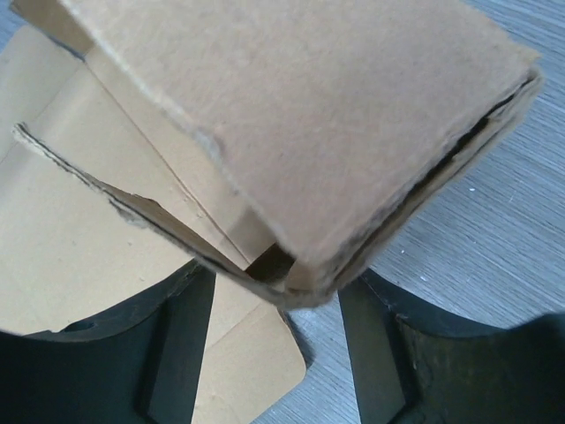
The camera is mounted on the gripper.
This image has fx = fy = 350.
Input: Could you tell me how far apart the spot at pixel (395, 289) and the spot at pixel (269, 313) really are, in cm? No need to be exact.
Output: Looks like 15 cm.
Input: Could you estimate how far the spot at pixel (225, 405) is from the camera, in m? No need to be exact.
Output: About 0.25 m.
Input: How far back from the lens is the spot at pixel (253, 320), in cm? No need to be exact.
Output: 24 cm, roughly.
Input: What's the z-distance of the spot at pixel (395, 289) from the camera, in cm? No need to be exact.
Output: Around 10 cm.
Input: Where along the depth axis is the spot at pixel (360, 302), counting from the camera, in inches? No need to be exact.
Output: Estimated at 4 in.
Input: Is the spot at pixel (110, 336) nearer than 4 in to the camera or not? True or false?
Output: true
